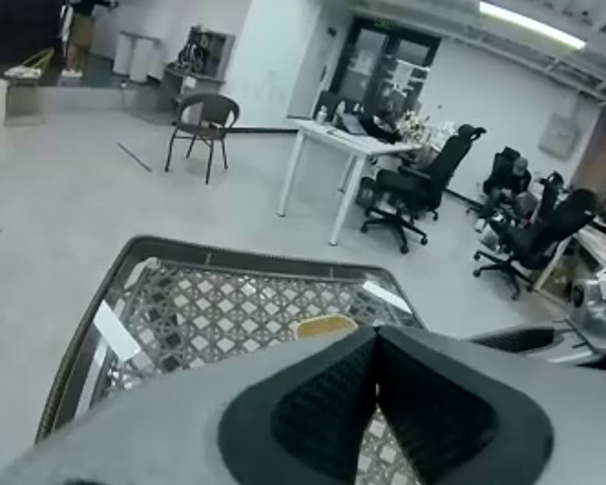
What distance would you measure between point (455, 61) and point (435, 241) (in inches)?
125.55

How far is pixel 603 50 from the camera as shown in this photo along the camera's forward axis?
4.407 ft

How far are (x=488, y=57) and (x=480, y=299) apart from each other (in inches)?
152.48

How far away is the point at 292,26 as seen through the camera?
11.042 ft

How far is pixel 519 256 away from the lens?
1.783m

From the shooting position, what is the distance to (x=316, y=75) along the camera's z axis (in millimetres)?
4398

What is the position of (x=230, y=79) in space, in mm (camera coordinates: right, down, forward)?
(-1035, -2082, 3265)

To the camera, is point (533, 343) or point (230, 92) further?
point (230, 92)

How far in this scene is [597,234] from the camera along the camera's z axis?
5.394 ft

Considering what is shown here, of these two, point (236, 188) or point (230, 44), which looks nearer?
point (236, 188)

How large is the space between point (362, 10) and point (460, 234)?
13.323 ft

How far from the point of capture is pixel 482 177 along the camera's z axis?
375.3cm

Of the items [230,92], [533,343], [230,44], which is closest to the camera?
[533,343]

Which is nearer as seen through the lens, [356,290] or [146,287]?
[146,287]

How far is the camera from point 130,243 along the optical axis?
0.549 metres

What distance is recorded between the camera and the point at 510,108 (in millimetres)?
3138

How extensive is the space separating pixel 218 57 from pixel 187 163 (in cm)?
171.8

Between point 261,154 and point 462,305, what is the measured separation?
2.791 metres

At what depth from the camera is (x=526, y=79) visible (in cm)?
283.2

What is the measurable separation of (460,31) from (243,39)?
127.13 inches

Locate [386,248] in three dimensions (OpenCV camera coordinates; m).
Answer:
(0.663, 0.063, 2.167)

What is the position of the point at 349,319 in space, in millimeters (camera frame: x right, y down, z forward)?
(77, 136, 475)

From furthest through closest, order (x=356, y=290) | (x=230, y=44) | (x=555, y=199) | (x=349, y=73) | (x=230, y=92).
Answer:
1. (x=349, y=73)
2. (x=230, y=92)
3. (x=230, y=44)
4. (x=555, y=199)
5. (x=356, y=290)
